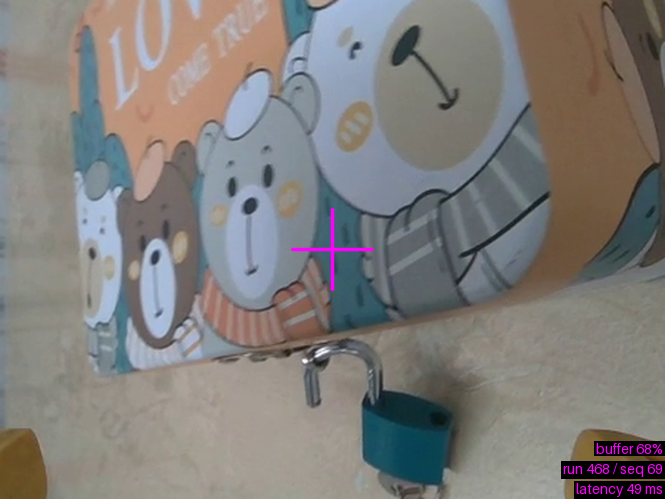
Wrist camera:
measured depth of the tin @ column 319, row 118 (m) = 0.101
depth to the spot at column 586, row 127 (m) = 0.080
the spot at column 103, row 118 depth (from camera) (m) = 0.184
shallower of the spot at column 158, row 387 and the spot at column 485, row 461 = spot at column 485, row 461
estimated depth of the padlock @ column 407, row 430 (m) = 0.159
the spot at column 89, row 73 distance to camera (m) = 0.194
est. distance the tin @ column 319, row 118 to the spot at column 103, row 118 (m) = 0.111
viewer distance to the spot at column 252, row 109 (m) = 0.118
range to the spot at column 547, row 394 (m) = 0.149
